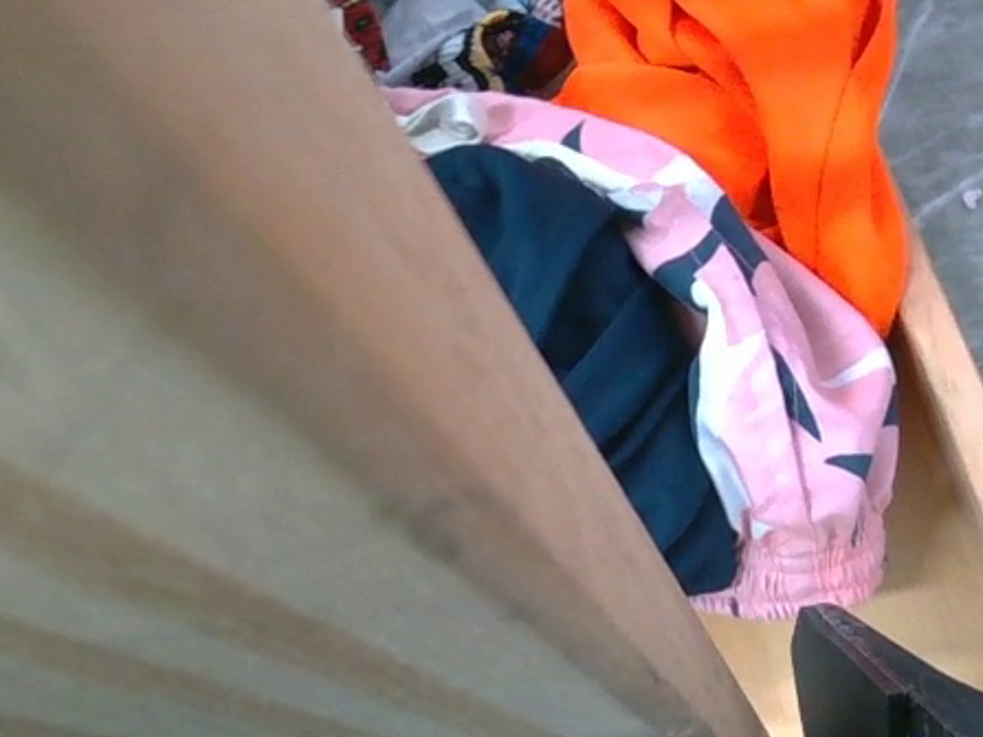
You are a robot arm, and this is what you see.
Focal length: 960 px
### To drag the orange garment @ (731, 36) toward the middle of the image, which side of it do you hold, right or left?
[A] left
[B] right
A

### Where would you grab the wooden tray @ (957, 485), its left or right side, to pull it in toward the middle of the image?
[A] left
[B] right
A

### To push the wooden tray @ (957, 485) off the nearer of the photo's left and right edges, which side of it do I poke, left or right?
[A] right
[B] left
B

